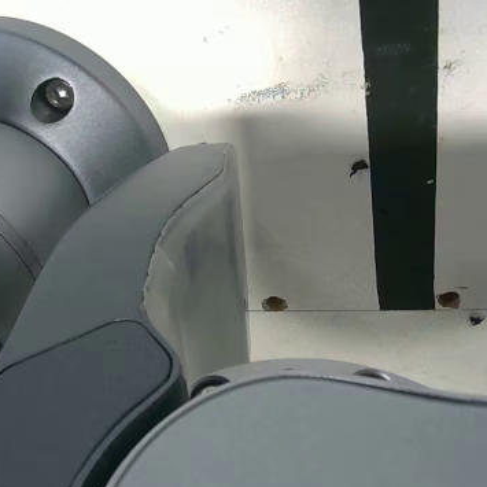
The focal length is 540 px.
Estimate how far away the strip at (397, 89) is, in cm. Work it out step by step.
Real size ≈ 2.0 cm
Opposite edges: (365, 89), (436, 89)
Size in pixels = 436 - 365 = 71 px
Depth = focal length · real size / size in pixels = 540 · 2.0 / 71 = 15.2 cm
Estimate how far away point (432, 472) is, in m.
0.05
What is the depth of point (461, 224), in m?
0.18
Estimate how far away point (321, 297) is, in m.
0.21
